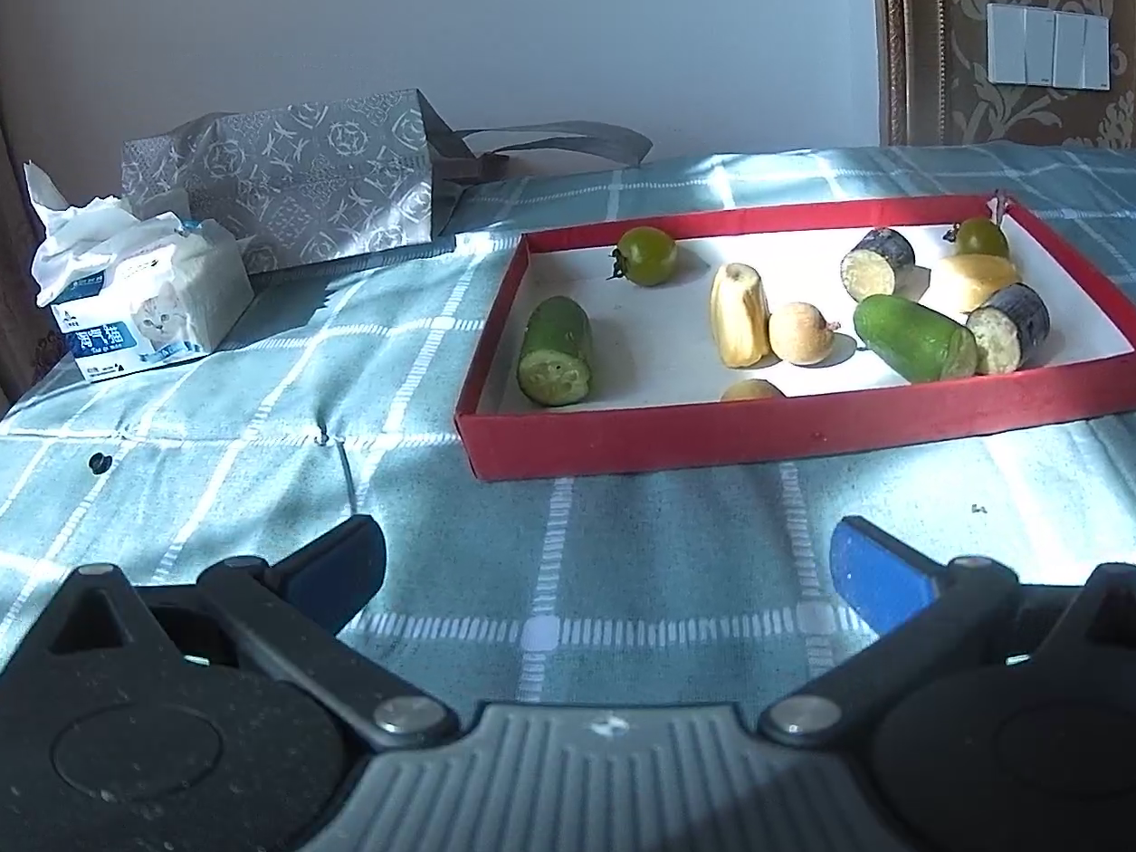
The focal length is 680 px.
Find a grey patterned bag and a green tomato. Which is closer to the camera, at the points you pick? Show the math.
Grey patterned bag: at (310, 184), depth ≈ 47.6 cm
Green tomato: at (642, 253), depth ≈ 37.9 cm
Depths: 37.9 < 47.6
Answer: green tomato
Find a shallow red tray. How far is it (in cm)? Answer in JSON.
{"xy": [562, 441], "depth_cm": 25.5}
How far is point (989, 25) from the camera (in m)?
0.568
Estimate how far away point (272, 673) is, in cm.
6.8
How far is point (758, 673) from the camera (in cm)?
18.3
